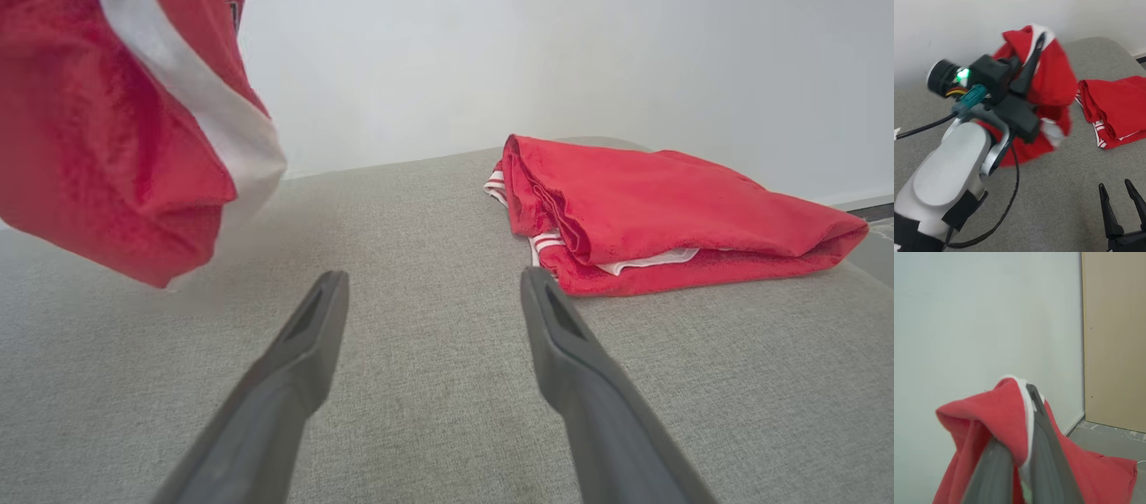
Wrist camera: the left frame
Measured from the camera, the hanging garment at (51, 95) is 6 in away.
From where the picture was taken, the surface at (795, 436) is about 7 in away.
The Euclidean distance from the surface at (835, 286) to the hanging garment at (51, 95) measures 16 in.
Taking depth into account, the surface at (618, 87) and the surface at (865, 367) are 22 in apart.
In terms of distance to the camera, between the surface at (865, 367) and the surface at (835, 286) the larger belongs to the surface at (835, 286).
